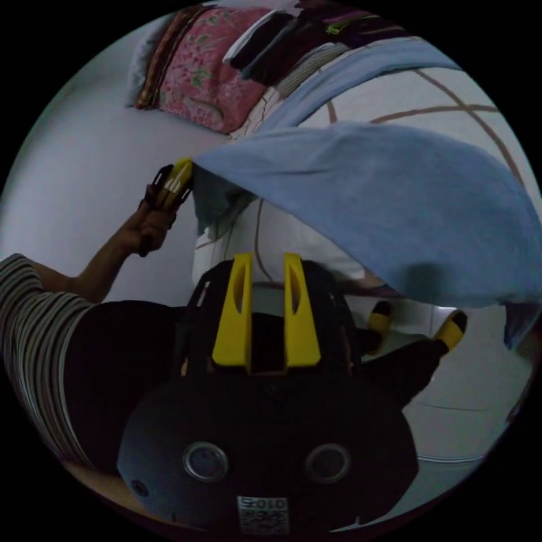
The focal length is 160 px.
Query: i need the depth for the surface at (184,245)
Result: Depth: 92.0 centimeters.
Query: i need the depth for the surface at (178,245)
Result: Depth: 89.7 centimeters.
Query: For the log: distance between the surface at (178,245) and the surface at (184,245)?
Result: Straight line: 4.4 centimeters.
